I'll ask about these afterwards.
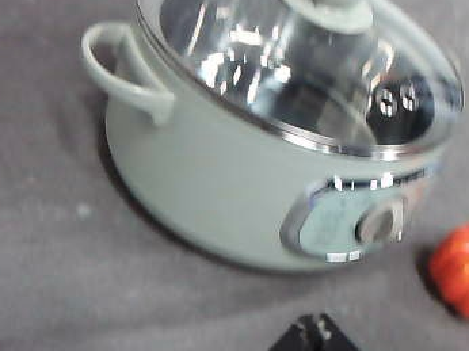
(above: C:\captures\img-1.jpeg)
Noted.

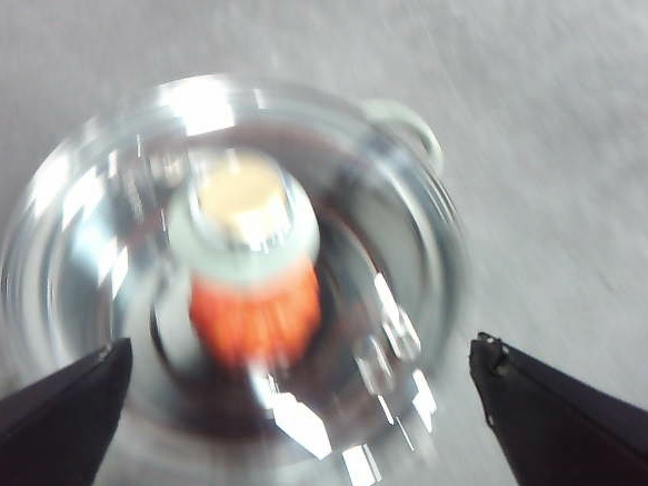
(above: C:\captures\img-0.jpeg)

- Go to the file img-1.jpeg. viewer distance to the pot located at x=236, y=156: 36 centimeters.
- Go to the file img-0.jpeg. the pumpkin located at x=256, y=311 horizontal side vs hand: Left.
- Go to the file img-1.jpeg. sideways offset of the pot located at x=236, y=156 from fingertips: Left 4 centimeters.
